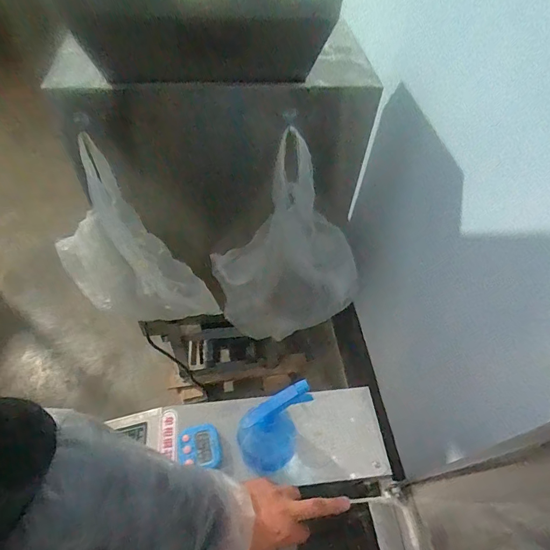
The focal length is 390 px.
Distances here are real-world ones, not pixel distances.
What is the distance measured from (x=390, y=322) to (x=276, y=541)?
700 millimetres

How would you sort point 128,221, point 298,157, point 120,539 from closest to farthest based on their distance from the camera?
point 120,539, point 298,157, point 128,221

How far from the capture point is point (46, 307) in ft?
5.871

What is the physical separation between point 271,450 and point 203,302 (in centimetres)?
46.7

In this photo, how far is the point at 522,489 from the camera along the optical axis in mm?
463

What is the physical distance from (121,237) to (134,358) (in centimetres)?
98.1

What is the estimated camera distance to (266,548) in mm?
464

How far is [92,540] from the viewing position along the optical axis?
0.318 m

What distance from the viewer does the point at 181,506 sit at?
38.4cm

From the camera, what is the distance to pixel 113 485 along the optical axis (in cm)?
32.8

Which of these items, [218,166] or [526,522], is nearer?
[526,522]

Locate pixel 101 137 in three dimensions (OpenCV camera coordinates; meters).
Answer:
(-0.370, -0.293, 0.834)

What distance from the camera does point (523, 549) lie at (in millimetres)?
449

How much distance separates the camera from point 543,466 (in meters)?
0.450

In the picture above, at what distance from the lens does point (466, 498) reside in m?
0.516

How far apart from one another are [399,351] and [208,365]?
753 mm

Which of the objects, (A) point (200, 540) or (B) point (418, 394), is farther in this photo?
(B) point (418, 394)

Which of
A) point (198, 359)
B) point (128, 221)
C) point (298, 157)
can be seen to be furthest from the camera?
point (198, 359)

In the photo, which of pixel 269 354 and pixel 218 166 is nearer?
pixel 218 166

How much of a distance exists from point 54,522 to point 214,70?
0.579 m

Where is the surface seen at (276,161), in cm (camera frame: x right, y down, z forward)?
(0.4, -23.4, 80.2)

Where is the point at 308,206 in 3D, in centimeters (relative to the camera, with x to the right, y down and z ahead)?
(7.3, -14.8, 84.3)
